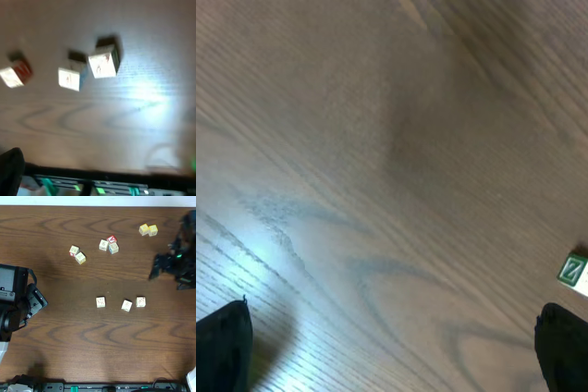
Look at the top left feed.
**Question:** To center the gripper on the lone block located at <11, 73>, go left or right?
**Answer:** Left.

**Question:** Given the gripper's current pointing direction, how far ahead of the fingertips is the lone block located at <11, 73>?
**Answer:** 18.0 cm.

